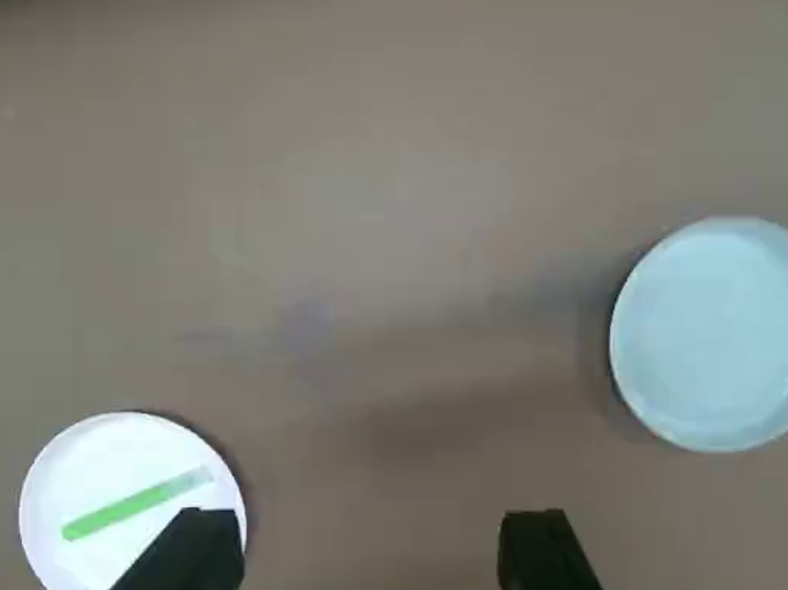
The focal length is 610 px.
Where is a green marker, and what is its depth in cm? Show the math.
Position in the image: (138, 504)
Endpoints: (61, 536), (206, 474)
Apparent size = √((206 − 61)² + (536 − 474)²) = 158 px
Real size ≈ 13.6 cm
Depth = focal length × real size / apparent size = 610 × 13.6 / 158 = 52.5 cm
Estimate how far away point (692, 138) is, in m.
0.472
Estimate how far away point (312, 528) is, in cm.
50.2
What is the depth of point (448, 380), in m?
0.490
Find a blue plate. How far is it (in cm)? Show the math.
Position in the image: (724, 336)
Endpoints: (726, 217), (726, 451)
Apparent size = 451 − 217 = 234 px
Real size ≈ 18.6 cm
Depth = focal length × real size / apparent size = 610 × 18.6 / 234 = 48.5 cm
